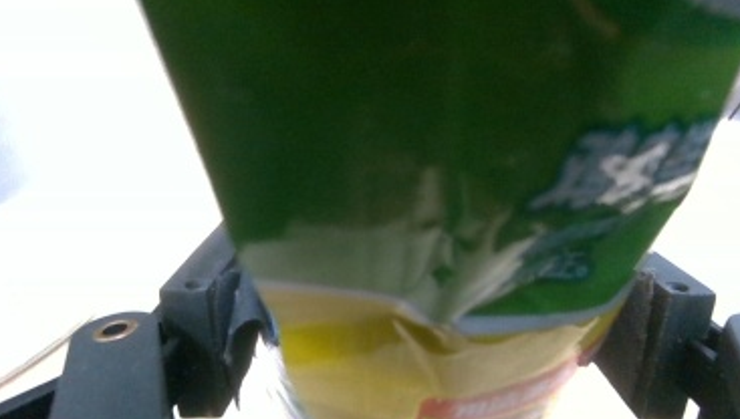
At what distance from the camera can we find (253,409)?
15.0cm

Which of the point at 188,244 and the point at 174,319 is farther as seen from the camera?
the point at 188,244

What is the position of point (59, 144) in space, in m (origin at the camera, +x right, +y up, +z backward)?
(-0.174, 0.037, -0.244)

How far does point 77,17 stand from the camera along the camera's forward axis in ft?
1.231

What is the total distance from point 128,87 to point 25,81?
0.063m

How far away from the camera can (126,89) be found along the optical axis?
0.297 meters

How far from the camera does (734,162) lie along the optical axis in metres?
0.352

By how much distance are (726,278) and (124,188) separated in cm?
32.7

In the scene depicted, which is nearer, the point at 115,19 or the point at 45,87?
the point at 45,87

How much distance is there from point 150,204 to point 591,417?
0.216 m

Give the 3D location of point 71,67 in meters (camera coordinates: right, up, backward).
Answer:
(-0.213, 0.102, -0.309)

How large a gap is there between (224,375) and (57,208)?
0.604 feet

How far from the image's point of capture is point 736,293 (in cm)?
23.2

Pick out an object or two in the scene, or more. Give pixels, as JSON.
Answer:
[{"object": "bag", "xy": [448, 166]}]

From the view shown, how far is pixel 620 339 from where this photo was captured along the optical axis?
0.267ft

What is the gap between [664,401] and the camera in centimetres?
7.5

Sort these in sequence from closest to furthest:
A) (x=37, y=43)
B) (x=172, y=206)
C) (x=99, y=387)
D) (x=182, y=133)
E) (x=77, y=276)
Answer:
(x=99, y=387)
(x=77, y=276)
(x=172, y=206)
(x=182, y=133)
(x=37, y=43)

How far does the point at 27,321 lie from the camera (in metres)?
0.162
